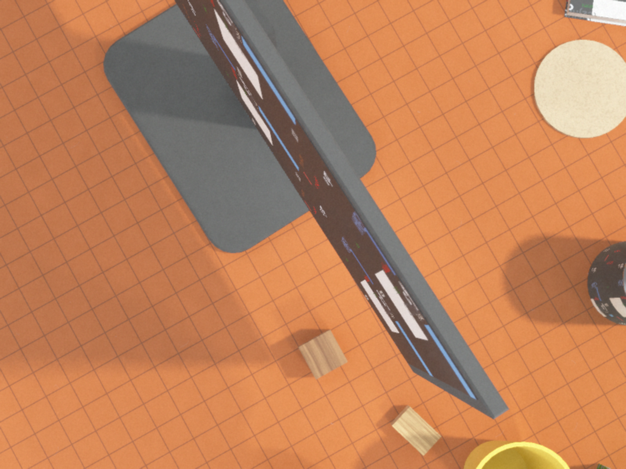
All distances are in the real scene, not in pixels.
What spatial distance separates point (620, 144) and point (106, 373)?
498mm

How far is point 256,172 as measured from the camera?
884mm

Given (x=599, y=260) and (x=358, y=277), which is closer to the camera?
(x=358, y=277)

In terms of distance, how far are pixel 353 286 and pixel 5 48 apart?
0.377m

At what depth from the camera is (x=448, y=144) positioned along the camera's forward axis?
89.6cm

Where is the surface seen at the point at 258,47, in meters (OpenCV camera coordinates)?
(-0.023, -0.081, 0.432)

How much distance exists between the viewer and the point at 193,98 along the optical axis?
0.888 metres

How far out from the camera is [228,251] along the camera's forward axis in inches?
34.62

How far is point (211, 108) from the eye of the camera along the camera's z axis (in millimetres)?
888

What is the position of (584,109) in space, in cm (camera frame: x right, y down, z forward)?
(24.1, -11.2, 89.5)

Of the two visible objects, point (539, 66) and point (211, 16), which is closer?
point (211, 16)

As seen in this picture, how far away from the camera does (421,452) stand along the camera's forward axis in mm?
858

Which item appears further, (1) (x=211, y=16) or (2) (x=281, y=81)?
(1) (x=211, y=16)

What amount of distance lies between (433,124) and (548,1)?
153 millimetres

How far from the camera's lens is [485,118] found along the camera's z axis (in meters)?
0.898

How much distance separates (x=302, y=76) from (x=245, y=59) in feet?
1.303

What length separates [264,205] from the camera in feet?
2.892
